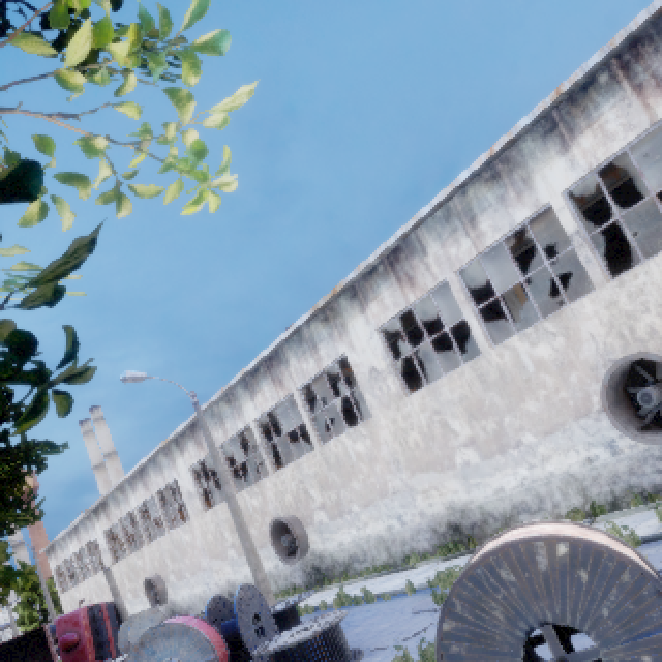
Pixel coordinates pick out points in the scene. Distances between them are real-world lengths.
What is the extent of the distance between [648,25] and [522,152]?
3.99m

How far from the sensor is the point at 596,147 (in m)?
16.4

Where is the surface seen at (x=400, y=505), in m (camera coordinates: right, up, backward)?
(2.49, -6.38, -23.65)

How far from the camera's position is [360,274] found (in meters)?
23.1

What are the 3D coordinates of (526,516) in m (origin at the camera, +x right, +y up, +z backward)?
(5.80, -5.56, -19.51)

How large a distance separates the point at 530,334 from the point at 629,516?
5.35 metres

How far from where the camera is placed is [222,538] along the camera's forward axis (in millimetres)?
34694

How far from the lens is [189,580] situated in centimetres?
3883

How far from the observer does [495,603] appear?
558 centimetres

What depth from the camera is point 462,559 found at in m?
20.1

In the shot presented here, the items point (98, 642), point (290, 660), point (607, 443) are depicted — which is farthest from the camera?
point (98, 642)

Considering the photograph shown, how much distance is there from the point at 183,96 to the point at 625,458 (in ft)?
55.3

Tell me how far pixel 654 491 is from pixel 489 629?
12.9 m

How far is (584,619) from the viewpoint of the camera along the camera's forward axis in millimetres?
5344

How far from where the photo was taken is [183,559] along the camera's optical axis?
128ft

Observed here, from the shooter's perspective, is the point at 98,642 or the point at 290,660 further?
the point at 98,642

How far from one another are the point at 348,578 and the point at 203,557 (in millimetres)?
13384

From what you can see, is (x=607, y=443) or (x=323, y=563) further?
(x=323, y=563)

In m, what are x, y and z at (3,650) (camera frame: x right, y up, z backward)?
(-16.10, -15.77, -31.59)

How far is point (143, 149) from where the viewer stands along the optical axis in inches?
113

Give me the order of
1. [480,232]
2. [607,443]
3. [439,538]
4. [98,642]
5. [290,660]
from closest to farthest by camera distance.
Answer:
[290,660] → [607,443] → [480,232] → [439,538] → [98,642]

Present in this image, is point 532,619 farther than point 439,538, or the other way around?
point 439,538

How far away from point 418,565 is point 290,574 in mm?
9647
